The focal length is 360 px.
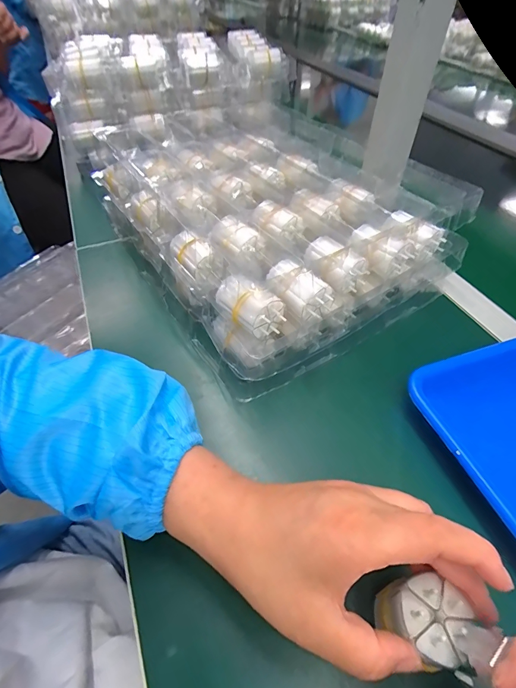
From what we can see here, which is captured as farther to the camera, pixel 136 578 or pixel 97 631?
pixel 97 631

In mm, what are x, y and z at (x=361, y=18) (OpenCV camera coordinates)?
(521, -1644, 1802)

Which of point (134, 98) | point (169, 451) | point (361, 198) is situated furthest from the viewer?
point (134, 98)

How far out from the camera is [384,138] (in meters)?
0.457

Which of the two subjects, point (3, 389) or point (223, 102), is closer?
point (3, 389)

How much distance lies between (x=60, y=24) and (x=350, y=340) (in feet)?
3.337

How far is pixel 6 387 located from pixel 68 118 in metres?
0.541

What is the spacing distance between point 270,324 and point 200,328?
0.287ft

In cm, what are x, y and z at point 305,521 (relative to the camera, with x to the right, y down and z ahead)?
(2.4, 9.0, 18.2)

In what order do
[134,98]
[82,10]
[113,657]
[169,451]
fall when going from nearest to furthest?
1. [169,451]
2. [113,657]
3. [134,98]
4. [82,10]

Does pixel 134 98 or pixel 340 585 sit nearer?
pixel 340 585

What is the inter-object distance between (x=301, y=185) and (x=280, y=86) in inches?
11.74

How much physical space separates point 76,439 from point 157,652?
0.139 meters

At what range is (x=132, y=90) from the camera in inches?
24.06

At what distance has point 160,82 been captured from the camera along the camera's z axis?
23.34 inches

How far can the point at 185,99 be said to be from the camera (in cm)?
65.4

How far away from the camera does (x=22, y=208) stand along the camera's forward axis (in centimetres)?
99.7

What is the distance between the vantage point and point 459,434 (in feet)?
0.983

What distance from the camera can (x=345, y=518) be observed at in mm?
177

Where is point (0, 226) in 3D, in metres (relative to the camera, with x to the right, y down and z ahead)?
(-0.710, -0.325, 0.983)

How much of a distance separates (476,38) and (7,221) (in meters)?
1.744

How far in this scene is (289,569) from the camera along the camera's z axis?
17.6 centimetres

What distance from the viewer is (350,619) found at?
174 millimetres
